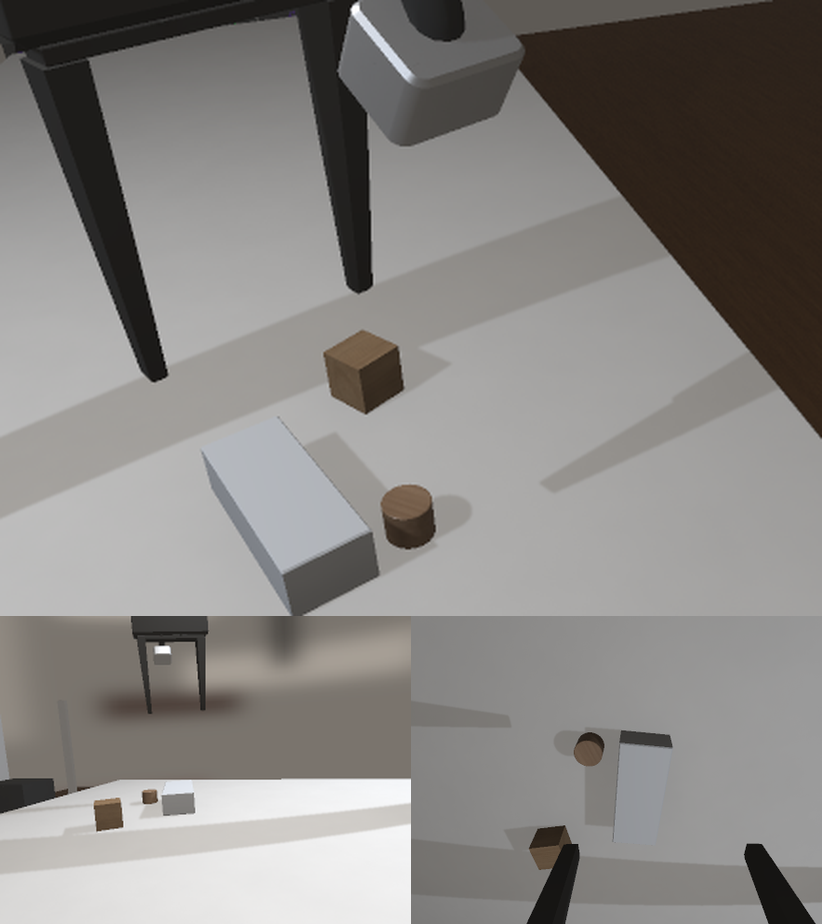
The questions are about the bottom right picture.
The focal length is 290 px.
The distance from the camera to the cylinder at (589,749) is 27.6 cm.
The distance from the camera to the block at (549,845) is 32.2 cm.
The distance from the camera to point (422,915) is 45.3 cm.
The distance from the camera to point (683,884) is 38.8 cm.
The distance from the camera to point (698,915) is 41.9 cm.
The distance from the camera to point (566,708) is 28.1 cm.
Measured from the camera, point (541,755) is 30.6 cm away.
